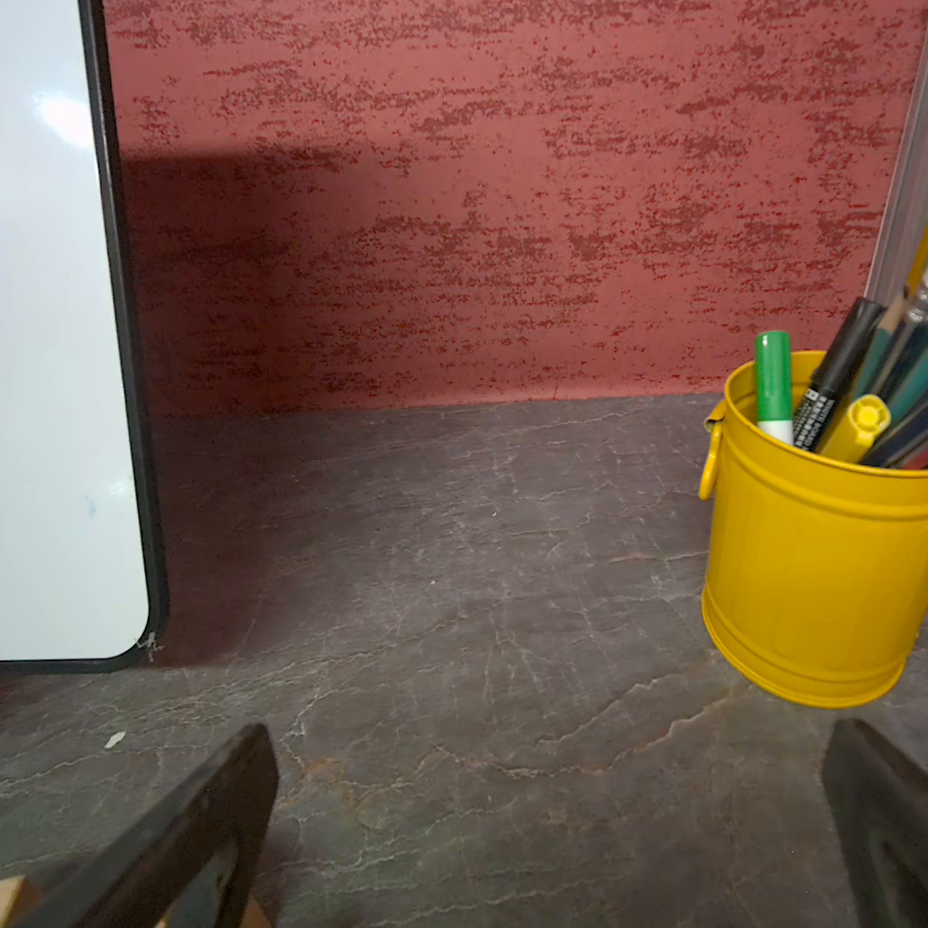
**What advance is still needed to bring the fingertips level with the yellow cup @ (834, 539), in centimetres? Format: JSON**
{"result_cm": 10}

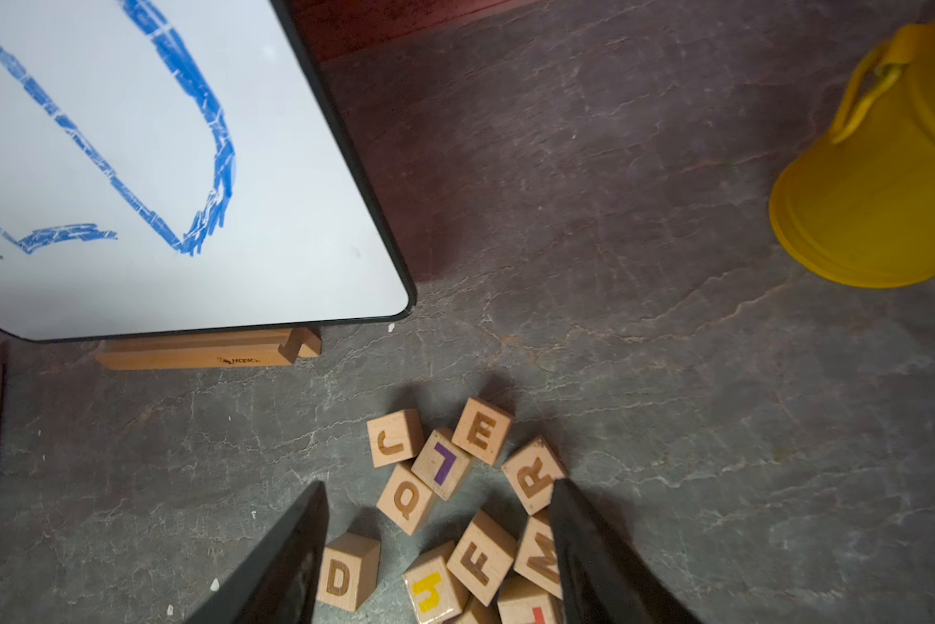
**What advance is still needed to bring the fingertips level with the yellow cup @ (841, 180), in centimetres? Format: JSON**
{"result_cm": 12}

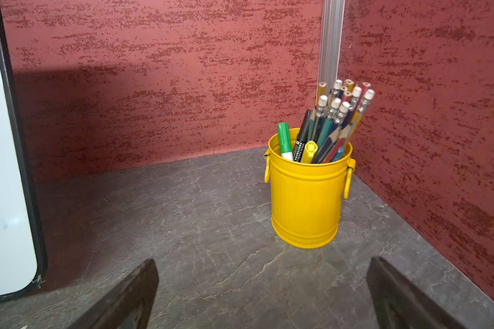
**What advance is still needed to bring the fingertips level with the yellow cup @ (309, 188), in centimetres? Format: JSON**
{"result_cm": 13}

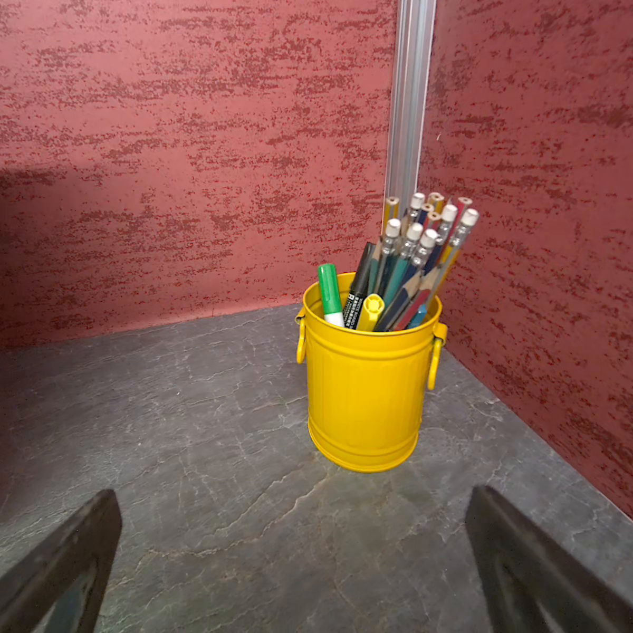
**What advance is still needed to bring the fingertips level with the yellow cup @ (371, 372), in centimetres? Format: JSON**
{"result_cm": 13}

